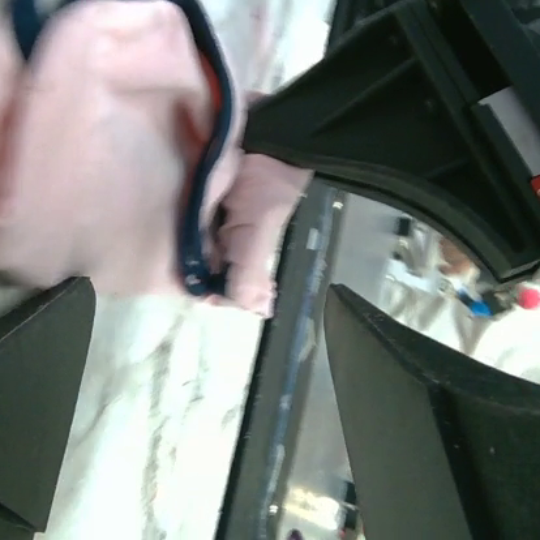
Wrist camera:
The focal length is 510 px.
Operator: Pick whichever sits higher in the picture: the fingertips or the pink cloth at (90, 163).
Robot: the pink cloth at (90, 163)
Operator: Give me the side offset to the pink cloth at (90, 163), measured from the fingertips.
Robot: left 2.9 centimetres
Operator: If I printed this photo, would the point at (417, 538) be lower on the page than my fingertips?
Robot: yes
